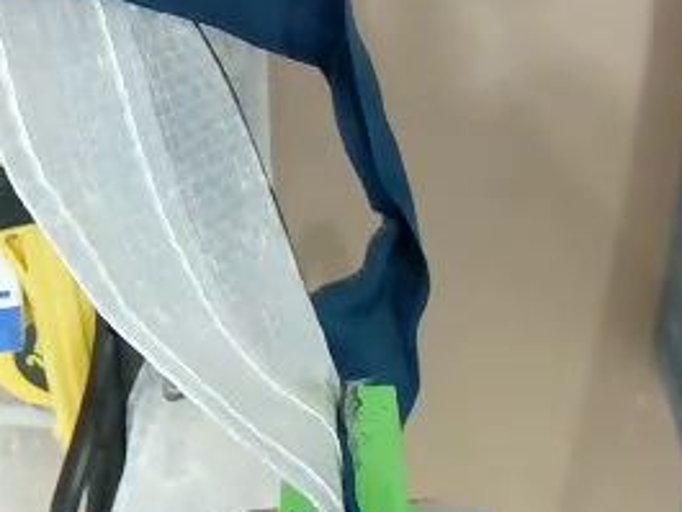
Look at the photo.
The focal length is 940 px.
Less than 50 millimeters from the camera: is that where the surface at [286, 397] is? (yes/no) No.
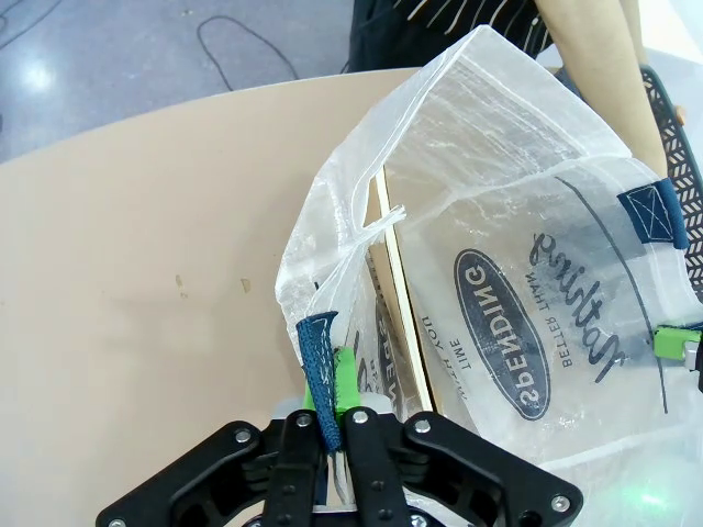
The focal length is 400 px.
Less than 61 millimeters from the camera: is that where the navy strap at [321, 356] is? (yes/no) No.
